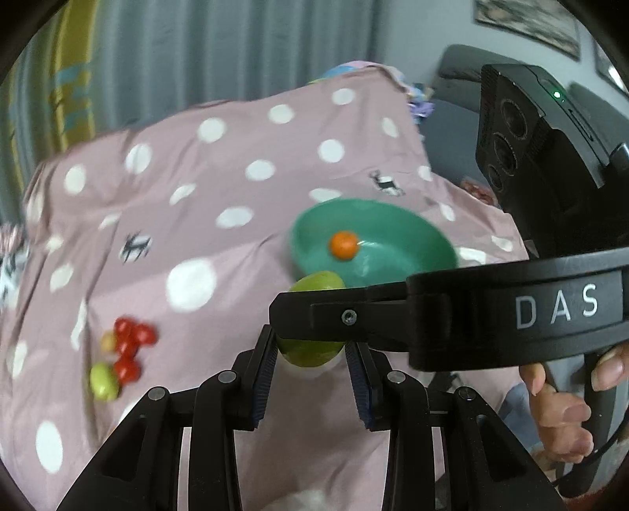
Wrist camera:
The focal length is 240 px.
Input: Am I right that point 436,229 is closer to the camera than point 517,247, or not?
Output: yes
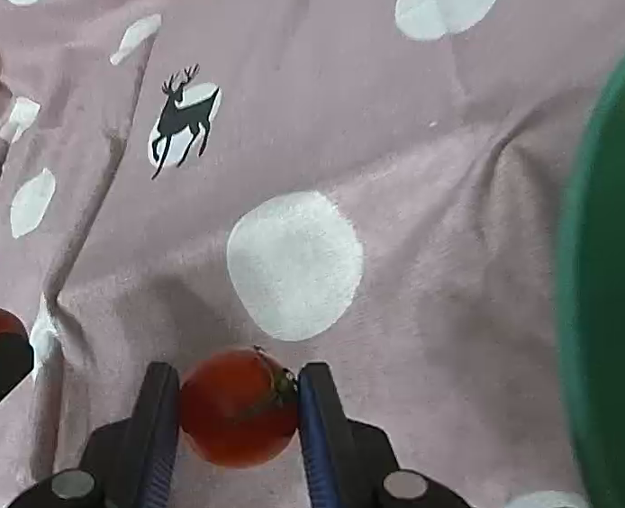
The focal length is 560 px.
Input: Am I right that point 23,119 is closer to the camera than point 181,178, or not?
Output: no
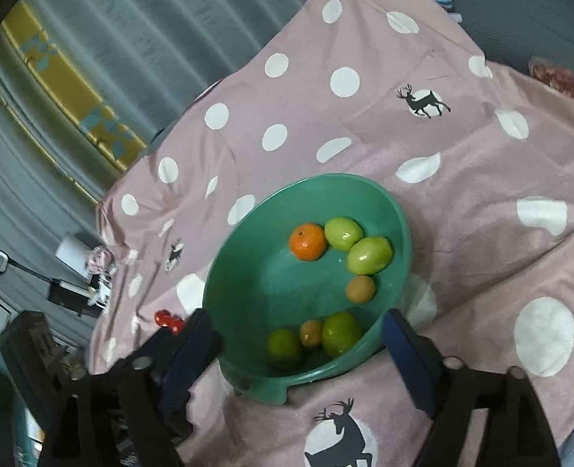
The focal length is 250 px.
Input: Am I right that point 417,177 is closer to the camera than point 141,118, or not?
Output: yes
